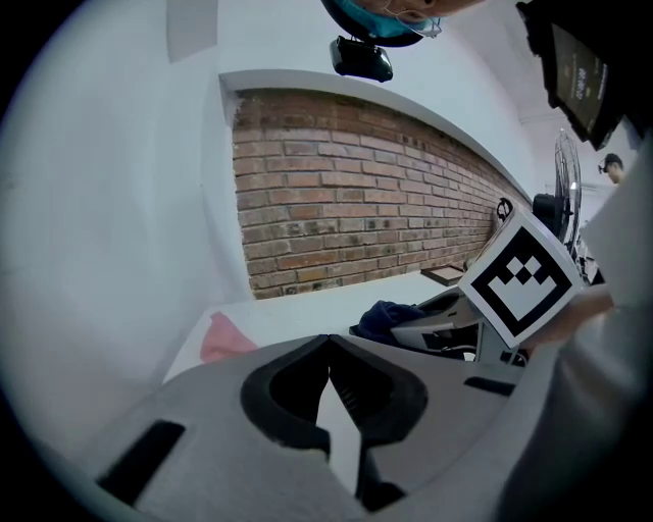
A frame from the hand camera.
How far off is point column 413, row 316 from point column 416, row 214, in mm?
691 millimeters
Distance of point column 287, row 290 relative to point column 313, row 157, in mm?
510 millimeters
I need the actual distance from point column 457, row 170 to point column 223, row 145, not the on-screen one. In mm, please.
1233 millimeters
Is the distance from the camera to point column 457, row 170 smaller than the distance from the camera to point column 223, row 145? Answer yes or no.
No
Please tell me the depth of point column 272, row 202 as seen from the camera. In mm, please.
493 millimeters
